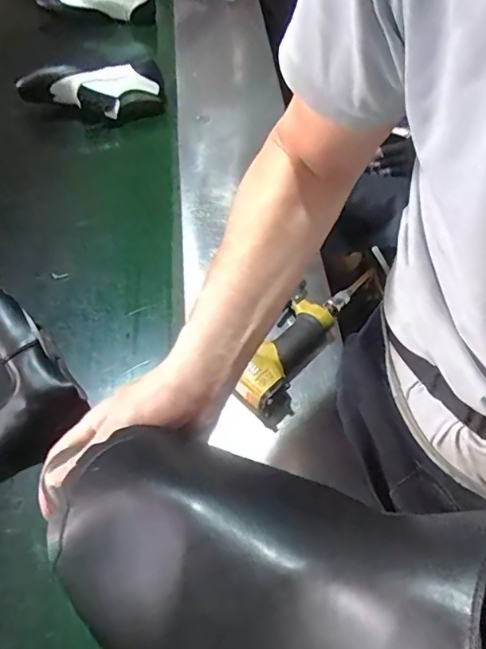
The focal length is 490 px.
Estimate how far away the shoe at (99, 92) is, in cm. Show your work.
Opposite edges: (20, 96), (163, 88)
Physical size across the view ≈ 27.3 cm
Size in pixels = √((163 - 20)² + (96 - 88)²) = 143 px
Depth = focal length × physical size / size in pixels = 490 × 27.3 / 143 = 93.5 cm
